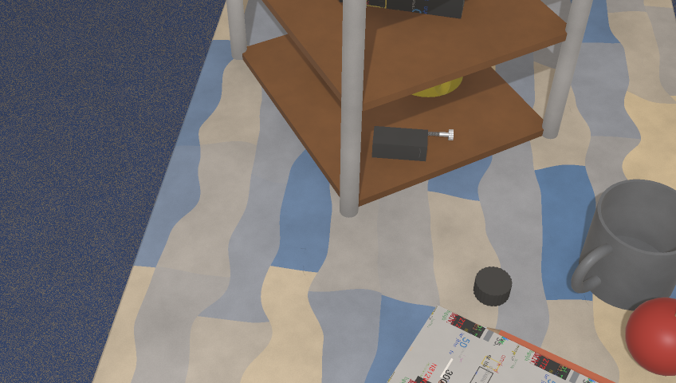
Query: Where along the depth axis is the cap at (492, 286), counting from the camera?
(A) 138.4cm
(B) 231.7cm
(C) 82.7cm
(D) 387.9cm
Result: (C)
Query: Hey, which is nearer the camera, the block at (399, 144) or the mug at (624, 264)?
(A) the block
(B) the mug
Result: (B)
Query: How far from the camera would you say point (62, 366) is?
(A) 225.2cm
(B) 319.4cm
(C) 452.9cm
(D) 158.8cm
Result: (D)
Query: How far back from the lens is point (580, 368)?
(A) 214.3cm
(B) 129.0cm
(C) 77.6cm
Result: (C)
